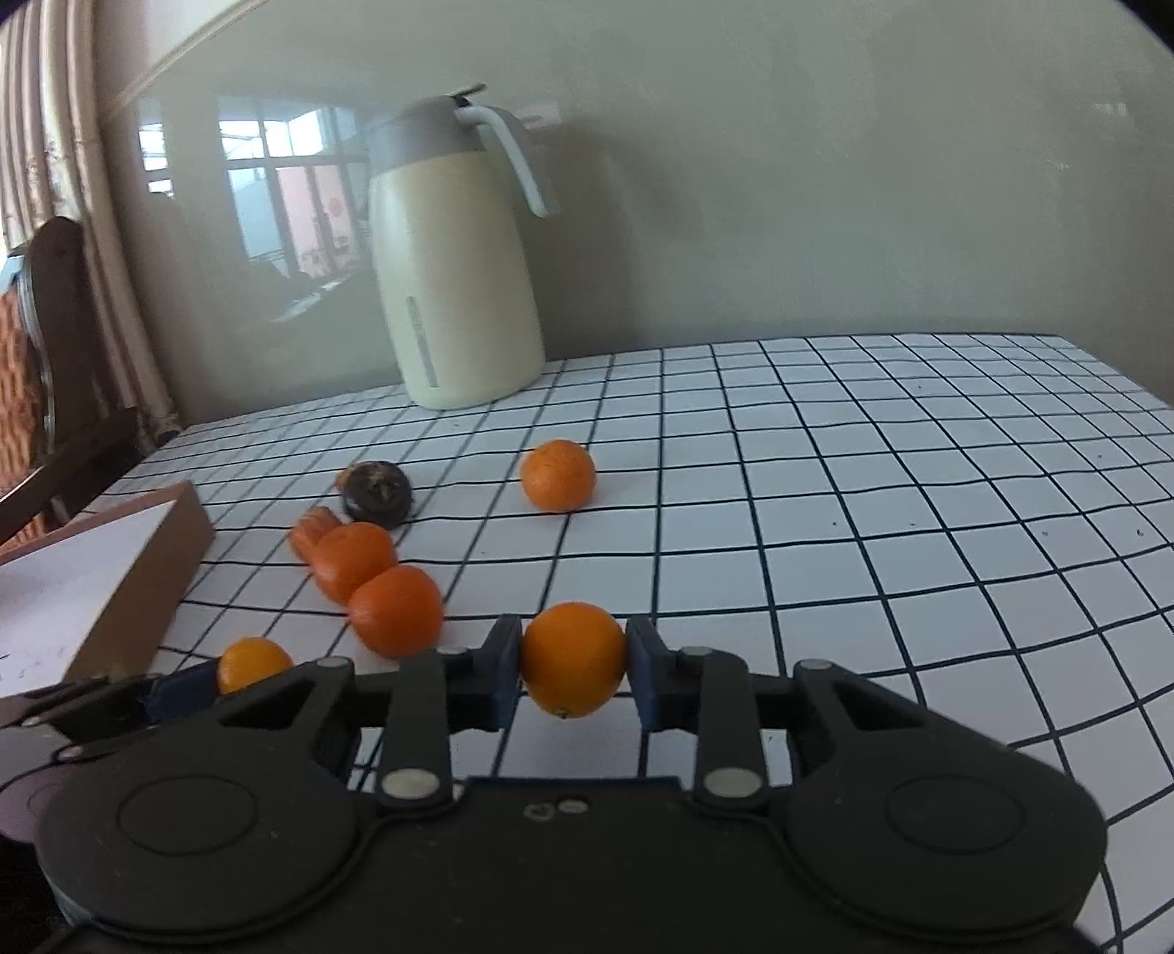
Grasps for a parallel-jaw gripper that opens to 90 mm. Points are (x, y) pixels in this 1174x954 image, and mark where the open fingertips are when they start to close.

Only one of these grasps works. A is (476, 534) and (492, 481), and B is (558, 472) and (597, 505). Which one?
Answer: B

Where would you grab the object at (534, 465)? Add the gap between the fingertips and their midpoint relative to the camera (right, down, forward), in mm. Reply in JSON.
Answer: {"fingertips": [[489, 513], [632, 473]], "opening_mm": 79, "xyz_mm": [-7, -3, 287]}

